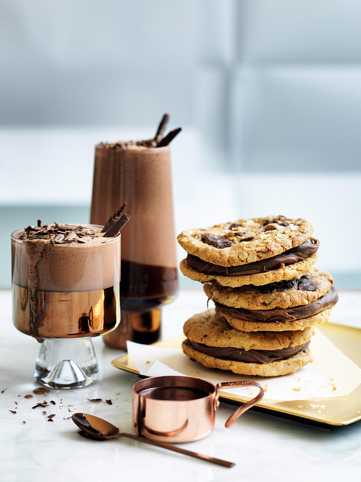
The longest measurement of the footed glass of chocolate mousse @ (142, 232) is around 16.1 centimetres.
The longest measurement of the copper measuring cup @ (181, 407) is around 8.1 centimetres.
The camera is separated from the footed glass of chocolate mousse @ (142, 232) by 68.0 centimetres.
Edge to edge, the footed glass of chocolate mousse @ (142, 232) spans 6.5 centimetres.
